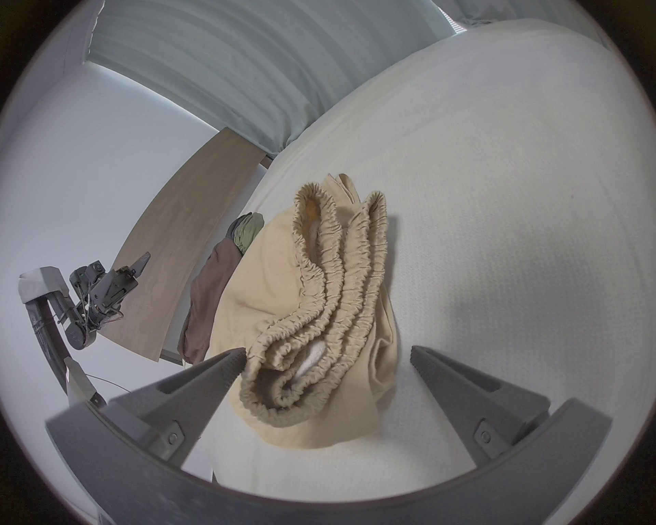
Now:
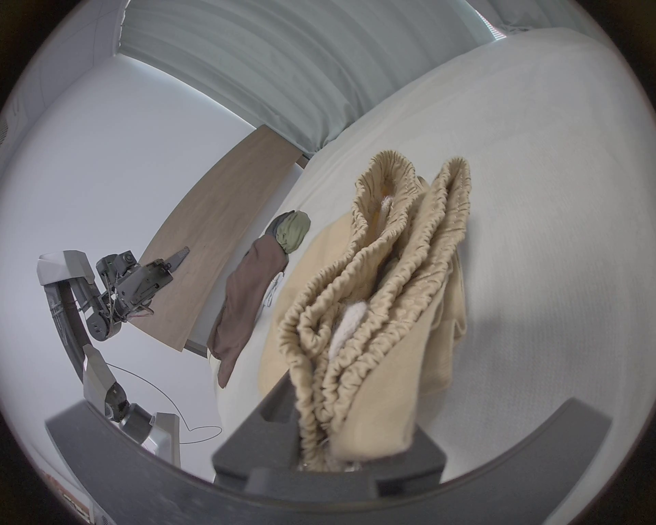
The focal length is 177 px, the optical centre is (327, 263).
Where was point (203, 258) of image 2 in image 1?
[170, 266]
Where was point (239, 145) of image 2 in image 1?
[202, 149]
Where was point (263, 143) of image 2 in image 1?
[226, 146]
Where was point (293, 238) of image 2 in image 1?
[247, 239]
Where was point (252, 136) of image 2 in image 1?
[215, 140]
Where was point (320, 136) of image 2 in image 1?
[282, 136]
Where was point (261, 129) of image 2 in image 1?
[224, 131]
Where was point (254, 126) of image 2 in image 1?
[217, 129]
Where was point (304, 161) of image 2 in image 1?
[267, 161]
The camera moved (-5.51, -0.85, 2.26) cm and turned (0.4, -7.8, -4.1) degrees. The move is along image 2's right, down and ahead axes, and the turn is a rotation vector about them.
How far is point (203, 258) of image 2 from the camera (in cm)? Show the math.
Match in image 1: (170, 266)
Lens distortion: too large to triangulate
Estimated depth ≈ 77.5 cm
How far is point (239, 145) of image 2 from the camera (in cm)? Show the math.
Match in image 1: (202, 149)
Lens distortion: too large to triangulate
Estimated depth ≈ 96.5 cm
